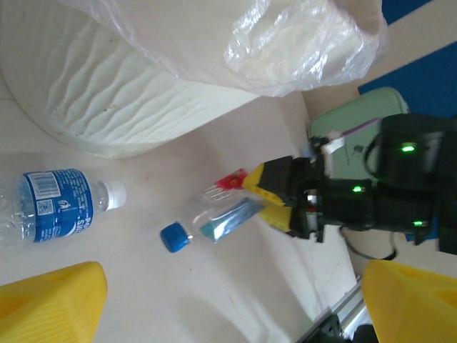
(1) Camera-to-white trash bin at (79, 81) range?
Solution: 0.216 meters.
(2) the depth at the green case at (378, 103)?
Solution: 0.615 meters.
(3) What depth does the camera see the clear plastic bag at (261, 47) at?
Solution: 0.141 meters.
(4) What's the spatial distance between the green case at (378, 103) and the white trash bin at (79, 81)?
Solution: 0.604 meters.
